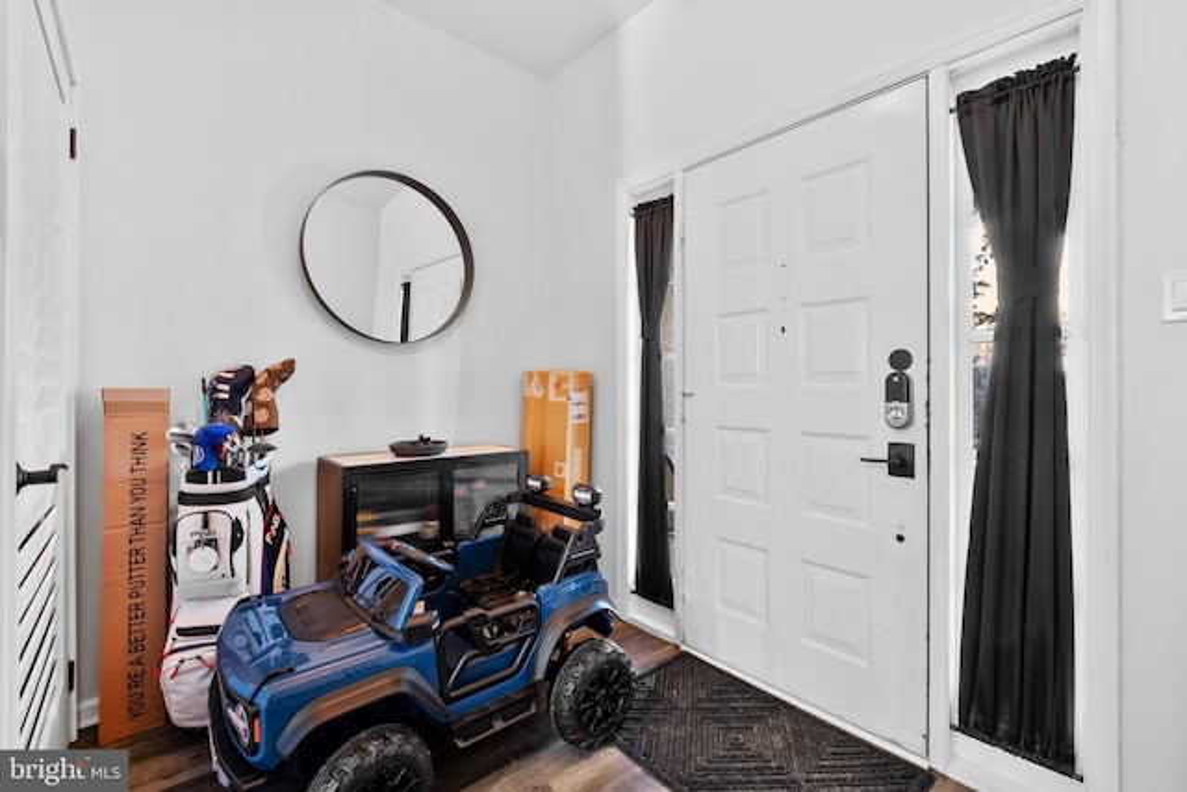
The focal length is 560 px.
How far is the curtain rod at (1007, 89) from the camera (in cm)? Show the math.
Opposite edges: (955, 103), (1079, 66)
Actual size ≈ 39.1 cm
Apparent size = √((1079 − 955)² + (103 − 66)²) = 129 px
Depth = focal length × actual size ÷ apparent size = 560 × 39.1 ÷ 129 = 169.7 cm
